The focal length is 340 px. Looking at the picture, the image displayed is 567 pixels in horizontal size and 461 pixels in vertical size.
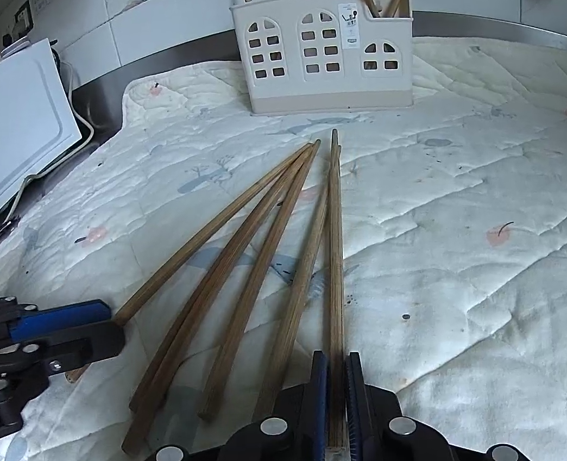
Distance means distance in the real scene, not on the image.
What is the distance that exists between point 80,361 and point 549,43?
1.763 ft

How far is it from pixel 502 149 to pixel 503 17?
24.0 cm

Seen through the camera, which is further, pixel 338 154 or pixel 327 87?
pixel 327 87

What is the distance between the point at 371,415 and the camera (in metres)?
0.079

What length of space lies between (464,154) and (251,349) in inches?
8.68

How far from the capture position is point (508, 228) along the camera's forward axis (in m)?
0.160

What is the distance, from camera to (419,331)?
0.124 m

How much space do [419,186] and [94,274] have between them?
0.231 meters

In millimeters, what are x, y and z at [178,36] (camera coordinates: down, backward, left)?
(-329, -477, 184)

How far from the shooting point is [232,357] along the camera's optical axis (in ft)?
0.435

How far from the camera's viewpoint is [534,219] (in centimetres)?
16.2

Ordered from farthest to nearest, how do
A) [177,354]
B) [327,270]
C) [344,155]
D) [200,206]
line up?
[344,155] > [200,206] > [327,270] > [177,354]

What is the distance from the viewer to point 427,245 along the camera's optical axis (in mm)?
163

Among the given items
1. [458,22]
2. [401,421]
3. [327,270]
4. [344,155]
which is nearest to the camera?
[401,421]

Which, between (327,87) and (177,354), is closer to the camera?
(177,354)

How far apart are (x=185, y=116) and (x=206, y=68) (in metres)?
0.082

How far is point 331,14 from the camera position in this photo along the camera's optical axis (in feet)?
0.956

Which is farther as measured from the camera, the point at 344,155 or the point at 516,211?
the point at 344,155

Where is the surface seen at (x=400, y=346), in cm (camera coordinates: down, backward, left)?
(4.5, -12.1, -4.6)

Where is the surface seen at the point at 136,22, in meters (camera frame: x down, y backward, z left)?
(-0.382, -0.477, 0.276)

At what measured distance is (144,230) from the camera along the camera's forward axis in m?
0.235

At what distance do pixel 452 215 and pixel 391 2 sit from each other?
28.2cm

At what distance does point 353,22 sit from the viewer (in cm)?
29.2
